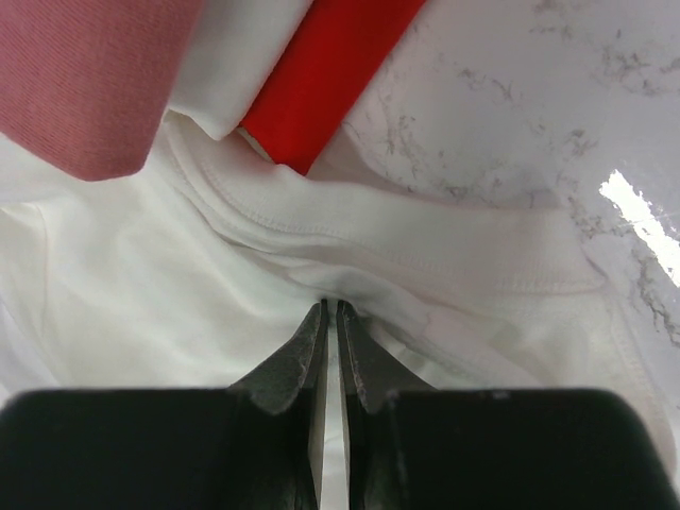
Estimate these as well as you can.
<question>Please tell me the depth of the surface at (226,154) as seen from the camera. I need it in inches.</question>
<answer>5.4 inches</answer>
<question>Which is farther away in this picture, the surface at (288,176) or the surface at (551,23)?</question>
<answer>The surface at (288,176)</answer>
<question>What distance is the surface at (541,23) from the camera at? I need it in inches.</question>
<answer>4.1 inches</answer>
